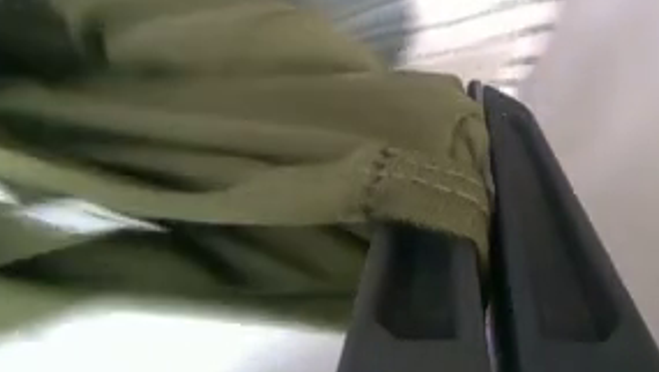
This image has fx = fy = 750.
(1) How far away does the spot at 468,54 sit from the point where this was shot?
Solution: Looks like 63.2 centimetres.
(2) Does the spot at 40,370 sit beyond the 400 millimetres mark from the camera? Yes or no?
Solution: yes
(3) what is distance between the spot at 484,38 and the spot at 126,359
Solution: About 54.9 centimetres, straight-line.
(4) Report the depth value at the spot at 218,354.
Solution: Its depth is about 94.1 centimetres.
